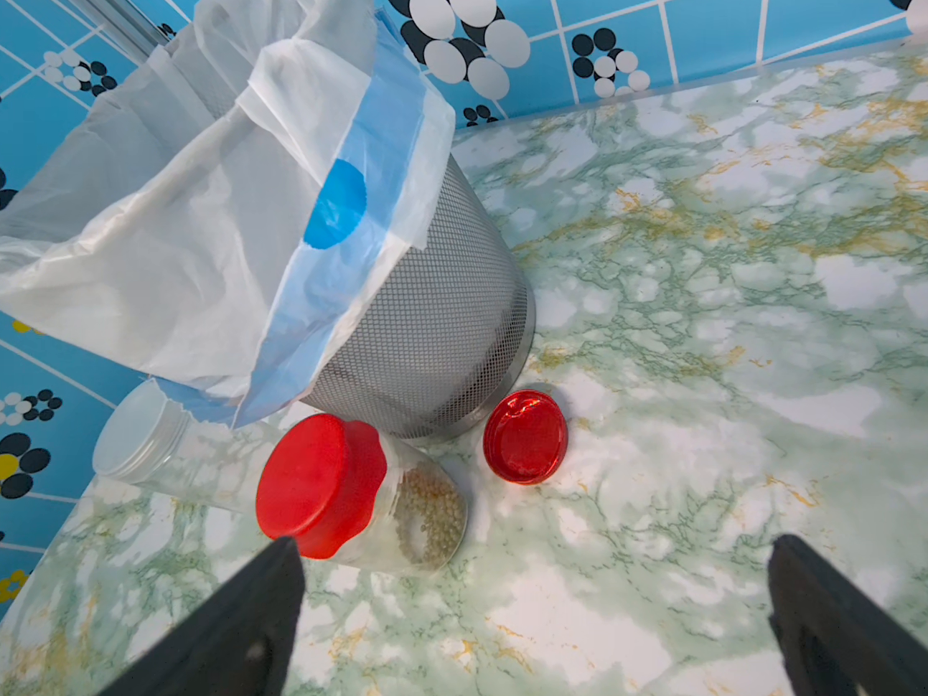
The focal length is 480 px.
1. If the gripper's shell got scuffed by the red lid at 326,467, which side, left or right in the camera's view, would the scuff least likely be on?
right
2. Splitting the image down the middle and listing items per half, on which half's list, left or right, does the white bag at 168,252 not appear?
right
